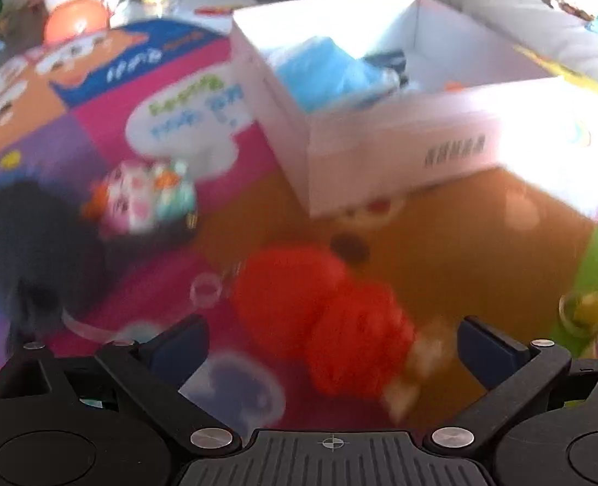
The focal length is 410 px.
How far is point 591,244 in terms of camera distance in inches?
8.43

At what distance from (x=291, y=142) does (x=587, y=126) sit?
27.4 cm

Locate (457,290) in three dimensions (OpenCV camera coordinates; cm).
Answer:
(8.3, 2.6, 20.3)

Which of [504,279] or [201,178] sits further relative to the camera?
[201,178]

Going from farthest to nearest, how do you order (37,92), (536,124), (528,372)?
(37,92) > (536,124) > (528,372)

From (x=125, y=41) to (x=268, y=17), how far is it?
0.20m

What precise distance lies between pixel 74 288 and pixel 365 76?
21.1 cm

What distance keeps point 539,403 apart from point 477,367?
4.4cm

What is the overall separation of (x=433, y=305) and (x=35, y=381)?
0.580 feet

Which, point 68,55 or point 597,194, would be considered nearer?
point 597,194

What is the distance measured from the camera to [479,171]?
0.858 feet

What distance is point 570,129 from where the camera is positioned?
0.29 metres

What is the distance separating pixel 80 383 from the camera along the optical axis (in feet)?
0.27

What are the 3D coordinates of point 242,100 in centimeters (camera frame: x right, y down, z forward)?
(-4.9, -11.9, 32.8)

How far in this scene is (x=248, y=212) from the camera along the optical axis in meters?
0.25

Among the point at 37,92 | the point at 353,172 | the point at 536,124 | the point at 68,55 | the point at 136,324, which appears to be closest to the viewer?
the point at 136,324

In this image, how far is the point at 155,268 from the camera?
22.1 centimetres

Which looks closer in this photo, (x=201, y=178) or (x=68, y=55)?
(x=201, y=178)

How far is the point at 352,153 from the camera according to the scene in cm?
21.1

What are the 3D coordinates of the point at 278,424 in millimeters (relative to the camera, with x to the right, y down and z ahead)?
(-10, 79, 165)

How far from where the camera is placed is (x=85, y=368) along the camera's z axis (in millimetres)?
84

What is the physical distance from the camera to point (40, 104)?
322 millimetres

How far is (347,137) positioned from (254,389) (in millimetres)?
131
